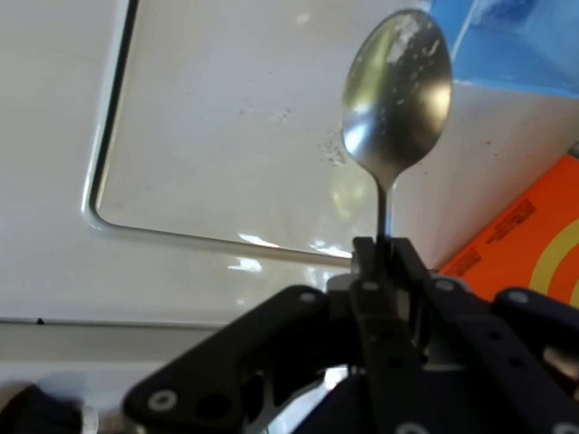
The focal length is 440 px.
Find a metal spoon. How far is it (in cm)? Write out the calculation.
Pixel: (397, 95)
Opposite edges: (343, 105), (437, 138)
Size in the image = √((437 - 343)² + (138 - 105)²) = 100 px
Physical size ≈ 3.4 cm
Depth = focal length · physical size / size in the image = 440 · 3.4 / 100 = 15.0 cm
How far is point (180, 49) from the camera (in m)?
0.19
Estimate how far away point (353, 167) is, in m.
0.26
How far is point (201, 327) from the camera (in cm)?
36.0
